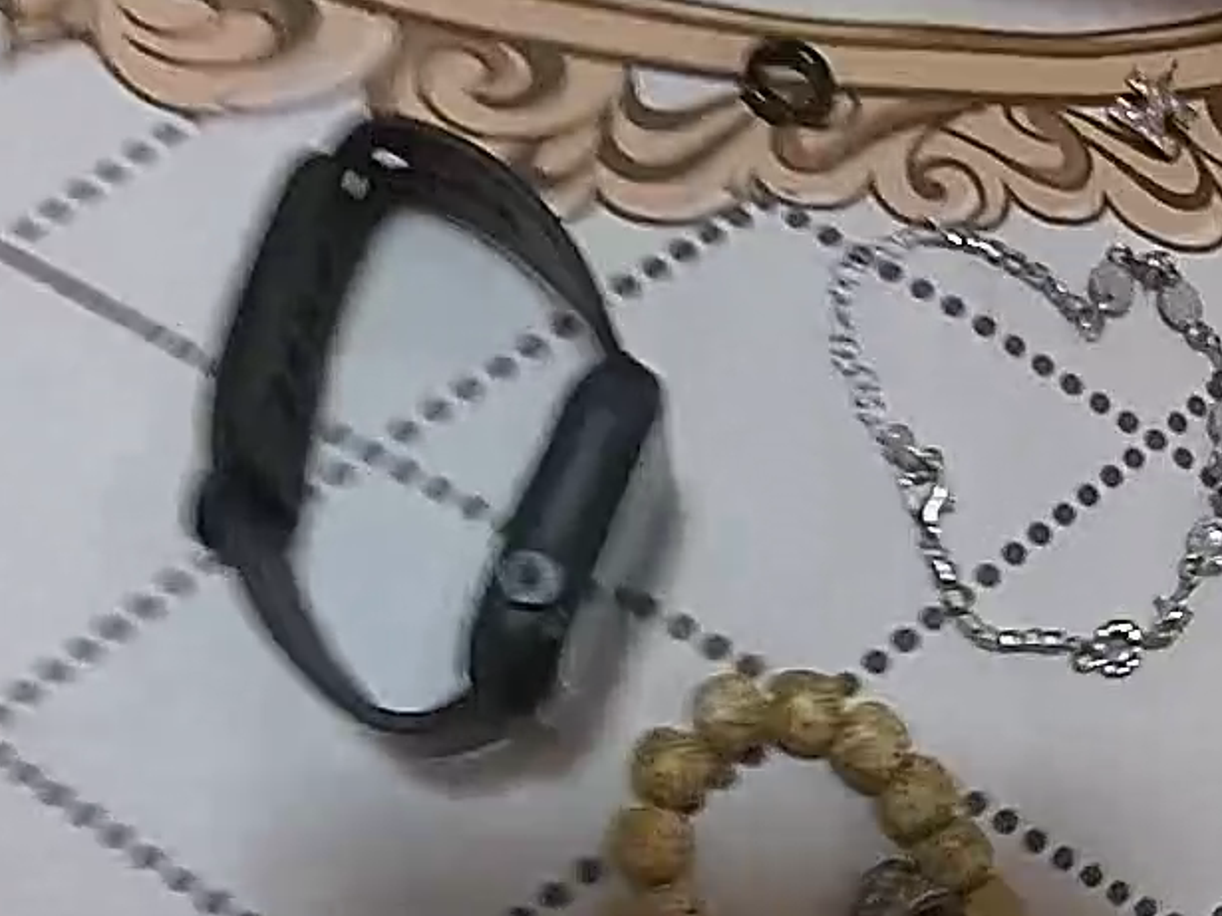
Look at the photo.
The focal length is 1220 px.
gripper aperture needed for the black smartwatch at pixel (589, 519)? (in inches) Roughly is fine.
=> 2 inches or so.
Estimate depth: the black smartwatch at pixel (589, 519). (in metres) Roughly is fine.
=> It's roughly 0.12 metres from the lens.
